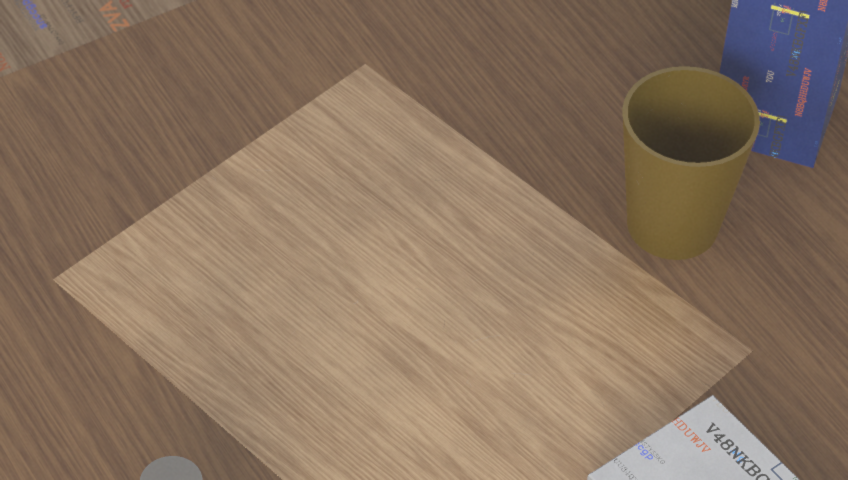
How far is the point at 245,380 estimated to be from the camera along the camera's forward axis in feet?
4.423

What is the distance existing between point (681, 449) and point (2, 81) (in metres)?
0.516

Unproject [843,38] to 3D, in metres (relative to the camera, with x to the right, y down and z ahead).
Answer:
(0.249, -0.119, 1.380)

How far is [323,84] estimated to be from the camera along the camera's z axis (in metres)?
1.504

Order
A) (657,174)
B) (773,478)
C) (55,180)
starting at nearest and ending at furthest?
(773,478), (657,174), (55,180)

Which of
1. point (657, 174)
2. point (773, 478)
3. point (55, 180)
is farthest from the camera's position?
point (55, 180)

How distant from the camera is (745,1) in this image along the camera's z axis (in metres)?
1.385

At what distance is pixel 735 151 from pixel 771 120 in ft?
0.220

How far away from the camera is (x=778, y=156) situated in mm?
1471

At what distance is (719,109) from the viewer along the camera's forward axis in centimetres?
139.4

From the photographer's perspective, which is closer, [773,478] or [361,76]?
[773,478]

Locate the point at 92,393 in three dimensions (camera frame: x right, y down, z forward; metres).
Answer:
(-0.191, 0.088, 1.339)

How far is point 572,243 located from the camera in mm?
1422

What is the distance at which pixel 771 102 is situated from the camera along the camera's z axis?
143.8cm

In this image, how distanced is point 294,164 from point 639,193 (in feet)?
0.734

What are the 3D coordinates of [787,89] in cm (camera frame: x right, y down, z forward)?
(22.3, -9.2, 142.6)

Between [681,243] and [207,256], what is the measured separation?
28.6cm

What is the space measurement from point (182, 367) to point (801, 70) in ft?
1.356

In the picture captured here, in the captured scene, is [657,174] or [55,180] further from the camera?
[55,180]

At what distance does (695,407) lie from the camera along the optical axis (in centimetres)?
129.4

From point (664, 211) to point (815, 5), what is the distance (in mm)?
150

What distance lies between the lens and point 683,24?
1549 millimetres
